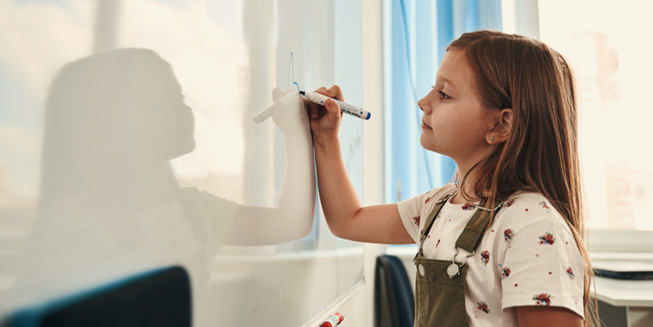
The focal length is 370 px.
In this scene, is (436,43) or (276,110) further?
(436,43)

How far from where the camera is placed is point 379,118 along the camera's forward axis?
1.40m

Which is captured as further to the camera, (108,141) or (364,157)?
(364,157)

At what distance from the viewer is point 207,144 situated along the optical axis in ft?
1.07

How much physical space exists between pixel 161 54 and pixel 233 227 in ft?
0.57

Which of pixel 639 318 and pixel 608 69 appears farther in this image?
pixel 608 69

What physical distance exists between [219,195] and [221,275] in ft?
0.24

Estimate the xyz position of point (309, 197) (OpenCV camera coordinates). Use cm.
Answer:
(-3, 6, 61)

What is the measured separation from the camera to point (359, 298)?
0.98 metres

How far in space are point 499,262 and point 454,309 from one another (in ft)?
0.33

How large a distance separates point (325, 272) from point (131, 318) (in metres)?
0.45

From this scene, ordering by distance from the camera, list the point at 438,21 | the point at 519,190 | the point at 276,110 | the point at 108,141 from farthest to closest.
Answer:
1. the point at 438,21
2. the point at 519,190
3. the point at 276,110
4. the point at 108,141

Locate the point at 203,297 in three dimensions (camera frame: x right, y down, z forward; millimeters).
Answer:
(-105, 114, 318)

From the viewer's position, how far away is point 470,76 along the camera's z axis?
2.15 ft

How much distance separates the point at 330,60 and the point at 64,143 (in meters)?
0.59

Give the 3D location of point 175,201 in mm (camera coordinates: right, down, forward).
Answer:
(-117, 29, 289)

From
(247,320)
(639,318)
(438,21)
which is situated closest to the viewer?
(247,320)

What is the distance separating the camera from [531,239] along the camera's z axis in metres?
0.51

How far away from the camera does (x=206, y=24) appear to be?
329 millimetres

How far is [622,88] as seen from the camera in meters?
1.54

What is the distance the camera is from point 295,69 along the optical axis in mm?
549

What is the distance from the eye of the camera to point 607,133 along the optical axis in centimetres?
153

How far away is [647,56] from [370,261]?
145cm
